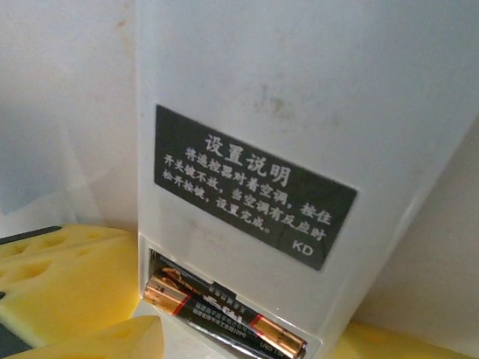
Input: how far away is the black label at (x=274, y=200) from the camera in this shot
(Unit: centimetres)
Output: The black label at (x=274, y=200) sits about 5.5 cm away.
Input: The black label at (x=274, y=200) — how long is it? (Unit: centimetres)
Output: Somewhere around 3.6 cm.
